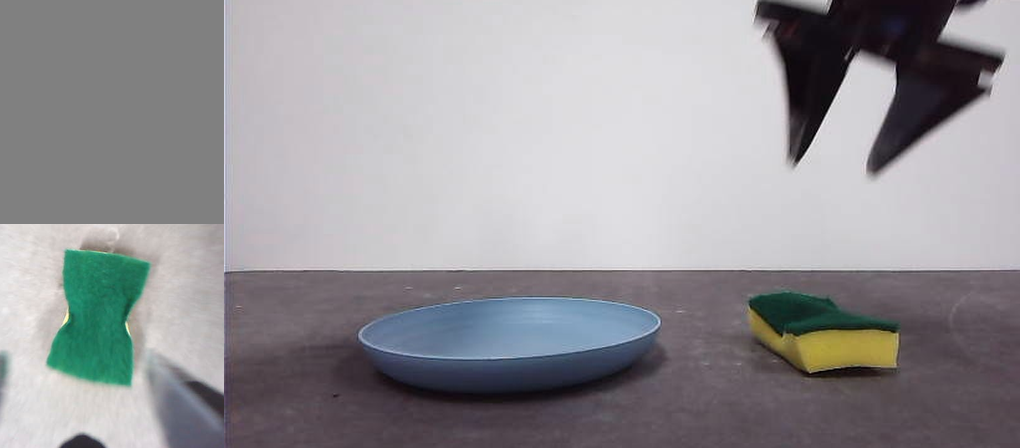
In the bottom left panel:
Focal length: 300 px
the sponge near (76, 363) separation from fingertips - 0.10 m
